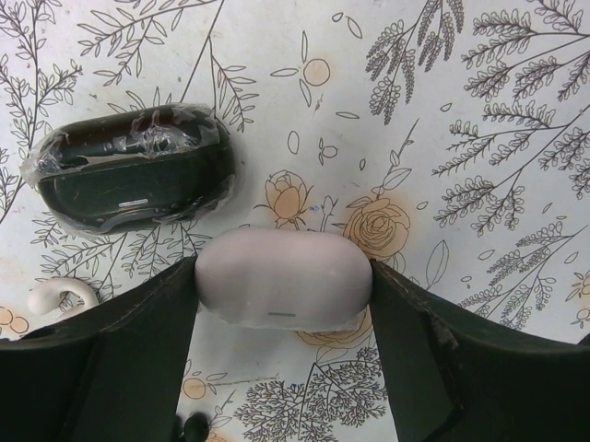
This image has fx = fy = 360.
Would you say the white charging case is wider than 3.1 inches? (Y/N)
N
